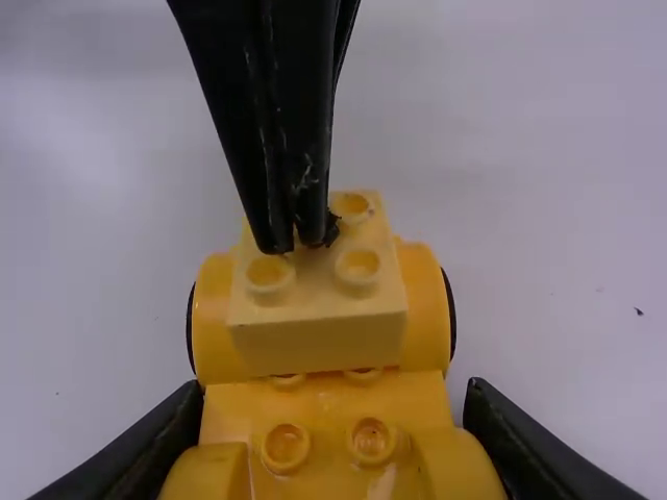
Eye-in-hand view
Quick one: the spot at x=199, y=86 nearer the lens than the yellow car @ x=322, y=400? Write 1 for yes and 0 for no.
0
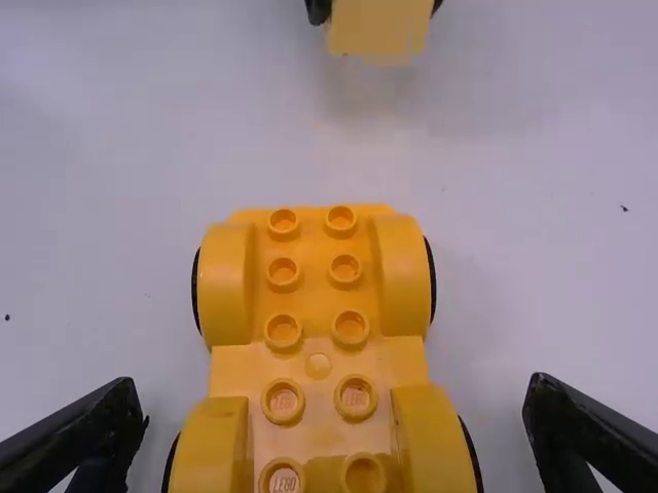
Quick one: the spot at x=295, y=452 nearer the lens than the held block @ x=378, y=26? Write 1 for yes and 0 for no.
1
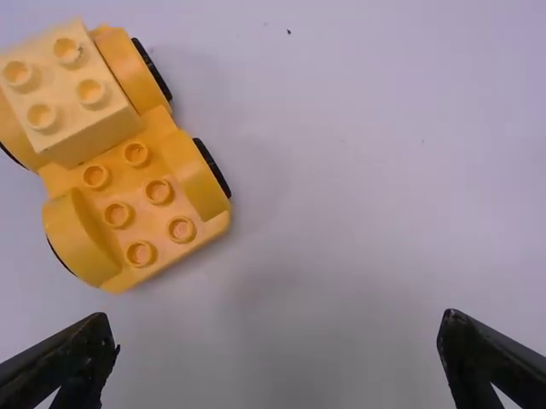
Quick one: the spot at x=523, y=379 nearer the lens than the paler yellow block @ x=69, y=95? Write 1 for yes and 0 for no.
1
